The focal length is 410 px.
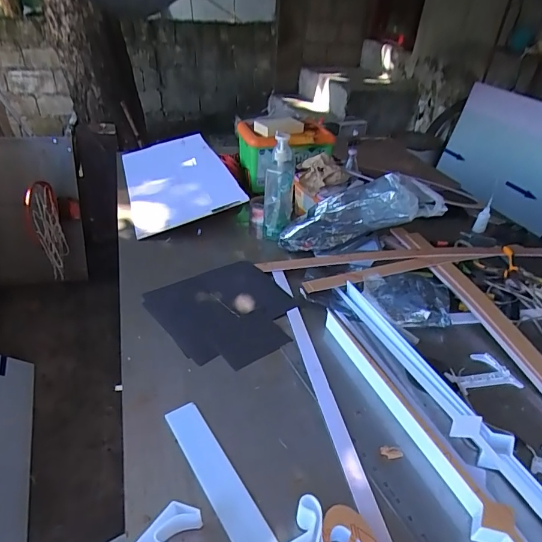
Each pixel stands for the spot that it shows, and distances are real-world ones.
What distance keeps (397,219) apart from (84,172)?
2.126m

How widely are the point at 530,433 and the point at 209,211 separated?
3.006ft

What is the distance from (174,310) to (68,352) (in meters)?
1.250

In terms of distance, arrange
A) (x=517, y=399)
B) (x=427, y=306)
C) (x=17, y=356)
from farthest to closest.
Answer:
(x=17, y=356), (x=427, y=306), (x=517, y=399)

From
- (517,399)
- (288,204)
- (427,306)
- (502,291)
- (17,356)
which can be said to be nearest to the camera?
(517,399)

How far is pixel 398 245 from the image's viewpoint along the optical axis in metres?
1.150

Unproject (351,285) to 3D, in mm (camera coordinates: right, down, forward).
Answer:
(188, 33, 954)

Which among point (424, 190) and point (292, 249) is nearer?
point (424, 190)

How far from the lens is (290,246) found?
1111mm

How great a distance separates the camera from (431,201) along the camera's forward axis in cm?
100.7

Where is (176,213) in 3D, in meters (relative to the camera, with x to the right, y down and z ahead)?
(-0.279, -0.169, 1.205)

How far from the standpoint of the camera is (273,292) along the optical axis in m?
0.955

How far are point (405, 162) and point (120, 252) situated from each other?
3.940 feet

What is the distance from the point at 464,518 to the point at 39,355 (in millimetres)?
1834

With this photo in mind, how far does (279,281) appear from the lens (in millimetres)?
1026

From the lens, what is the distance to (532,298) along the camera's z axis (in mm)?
976

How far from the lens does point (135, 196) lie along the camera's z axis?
137.2cm

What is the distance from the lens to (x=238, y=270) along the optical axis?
1013 millimetres

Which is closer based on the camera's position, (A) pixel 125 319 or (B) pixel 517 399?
(B) pixel 517 399

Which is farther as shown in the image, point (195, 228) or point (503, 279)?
point (195, 228)

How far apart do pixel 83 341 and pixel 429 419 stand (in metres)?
1.759

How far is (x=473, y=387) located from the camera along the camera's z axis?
0.763 meters

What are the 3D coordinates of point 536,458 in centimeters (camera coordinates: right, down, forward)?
(42.0, 29.7, 64.5)
